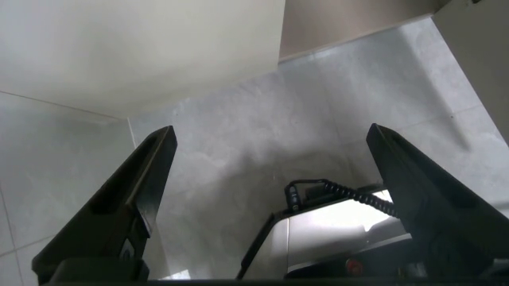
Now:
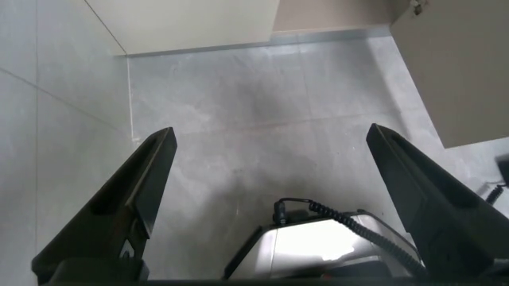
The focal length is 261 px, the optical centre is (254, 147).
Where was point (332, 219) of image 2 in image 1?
[351, 199]
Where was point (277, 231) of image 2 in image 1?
[289, 219]
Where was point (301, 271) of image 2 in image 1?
[322, 257]
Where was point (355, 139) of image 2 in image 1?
[378, 94]
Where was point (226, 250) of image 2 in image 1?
[249, 233]
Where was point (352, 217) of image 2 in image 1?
[376, 194]
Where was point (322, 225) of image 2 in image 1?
[341, 206]
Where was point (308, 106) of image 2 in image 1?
[318, 65]
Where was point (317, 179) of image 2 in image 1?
[338, 146]
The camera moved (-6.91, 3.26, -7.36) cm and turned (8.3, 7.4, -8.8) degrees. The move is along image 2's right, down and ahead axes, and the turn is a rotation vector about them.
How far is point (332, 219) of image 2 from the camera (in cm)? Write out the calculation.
Match in image 1: (351, 199)
Lens distortion: small
With the camera's turn undone = (351, 199) rotated by (-8.3, -7.4, 8.8) degrees = (306, 249)
Shift in y = 249 - 219 = 30 px
Pixels from centre = 249 - 147 = 102 px
Depth = (focal length · move down - pixels from centre · move ahead) / shift = (261 · 3.26 - 102 · (-7.36)) / 30 = (850.86 - (-750.72)) / 30 = 1601.58 / 30 = 53.4 cm
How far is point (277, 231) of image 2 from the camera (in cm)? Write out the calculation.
Match in image 1: (289, 219)
Lens distortion: small
With the camera's turn undone = (289, 219) rotated by (-8.3, -7.4, 8.8) degrees = (241, 263)
Shift in x = 241 - 277 = -36 px
Pixels from centre = 241 - 254 = -13 px
Depth = (focal length · move right - pixels from centre · move ahead) / shift = (261 · (-6.91) - (-13) · (-7.36)) / (-36) = (-1803.51 - 95.68) / (-36) = -1899.19 / (-36) = 52.8 cm
